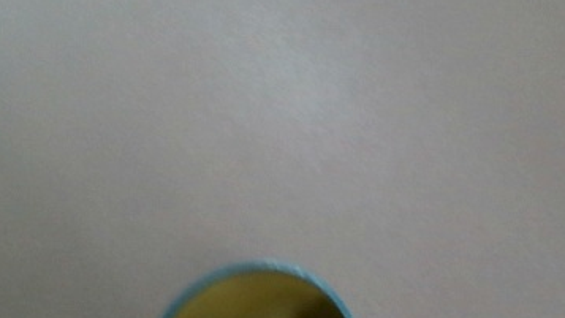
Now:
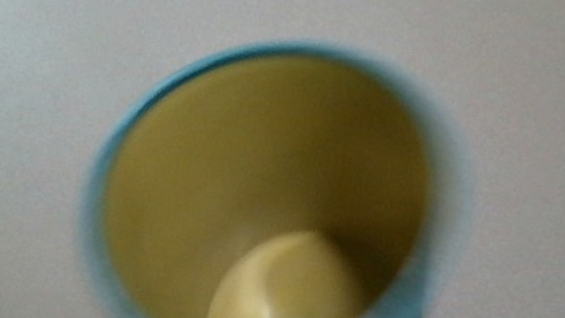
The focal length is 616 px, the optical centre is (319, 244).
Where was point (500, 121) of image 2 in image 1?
[464, 220]
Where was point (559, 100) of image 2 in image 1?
[512, 207]
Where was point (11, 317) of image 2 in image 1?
out of view
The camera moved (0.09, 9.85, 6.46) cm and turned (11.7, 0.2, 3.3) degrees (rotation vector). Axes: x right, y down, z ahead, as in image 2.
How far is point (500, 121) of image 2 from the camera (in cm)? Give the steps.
In image 1: (464, 220)
Lens distortion: small
With the camera's turn undone = (464, 220) rotated by (-11.7, -0.2, -3.3) degrees = (465, 338)
Disparity in y = 338 − 121 = 217 px
Pixels from centre = 338 − 244 = 94 px
Depth = (focal length × move down − pixels from centre × move ahead) ÷ disparity = (616 × 9.85 − 94 × 6.46) ÷ 217 = (6067.6 − 607.24) ÷ 217 = 5460.36 ÷ 217 = 25.2 cm
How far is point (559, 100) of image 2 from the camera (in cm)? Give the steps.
In image 1: (512, 207)
Lens distortion: small
With the camera's turn undone = (512, 207) rotated by (-11.7, -0.2, -3.3) degrees = (512, 322)
Disparity in y = 322 − 100 = 222 px
Pixels from centre = 322 − 244 = 78 px
Depth = (focal length × move down − pixels from centre × move ahead) ÷ disparity = (616 × 9.85 − 78 × 6.46) ÷ 222 = (6067.6 − 503.88) ÷ 222 = 5563.72 ÷ 222 = 25.1 cm
